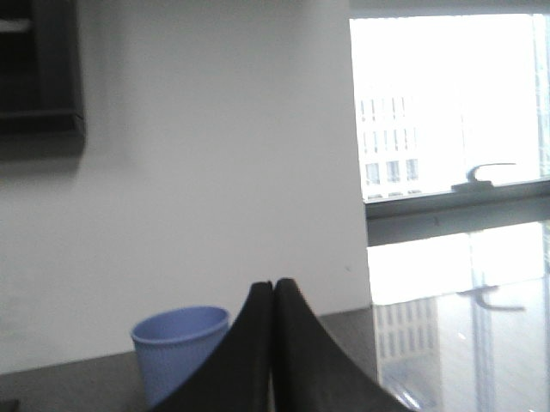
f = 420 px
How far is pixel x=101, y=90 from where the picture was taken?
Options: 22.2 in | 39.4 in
22.2 in
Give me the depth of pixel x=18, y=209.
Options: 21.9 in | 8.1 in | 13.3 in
21.9 in
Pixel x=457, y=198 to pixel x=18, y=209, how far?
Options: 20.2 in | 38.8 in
38.8 in
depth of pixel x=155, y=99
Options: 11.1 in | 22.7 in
22.7 in
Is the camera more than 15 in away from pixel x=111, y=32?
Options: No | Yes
Yes
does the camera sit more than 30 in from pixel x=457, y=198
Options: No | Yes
Yes
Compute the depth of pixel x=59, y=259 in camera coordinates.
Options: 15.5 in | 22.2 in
22.2 in
